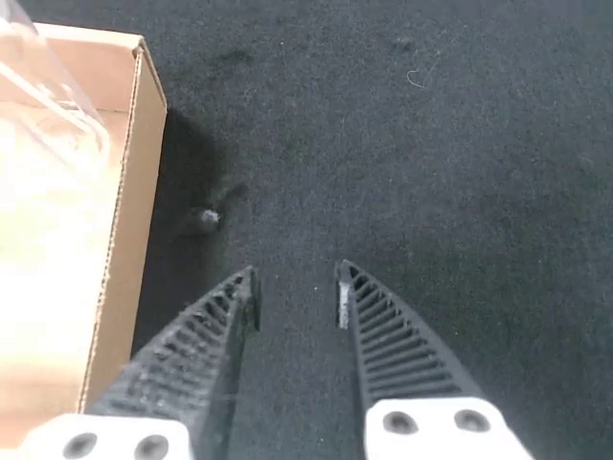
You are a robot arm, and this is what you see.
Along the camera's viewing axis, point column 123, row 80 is 7in out.
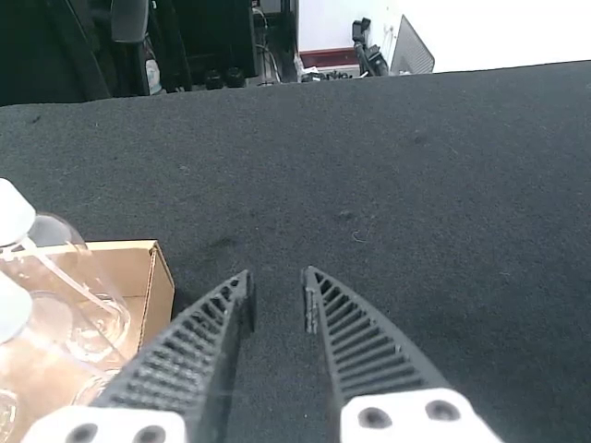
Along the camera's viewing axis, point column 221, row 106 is 14in out.
